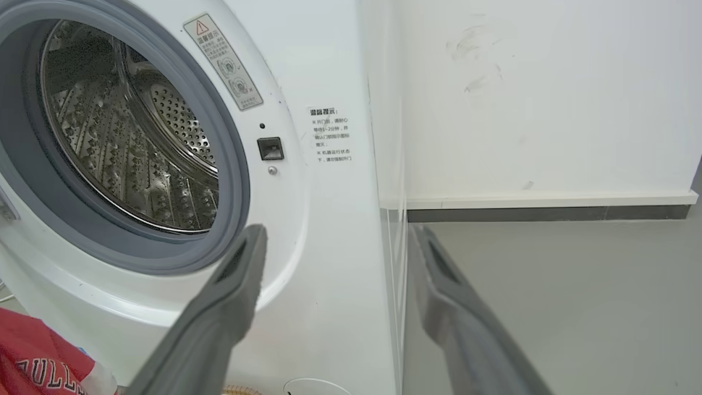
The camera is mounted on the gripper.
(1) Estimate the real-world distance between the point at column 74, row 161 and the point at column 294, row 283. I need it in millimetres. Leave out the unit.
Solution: 391
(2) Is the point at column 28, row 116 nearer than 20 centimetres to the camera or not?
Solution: No.
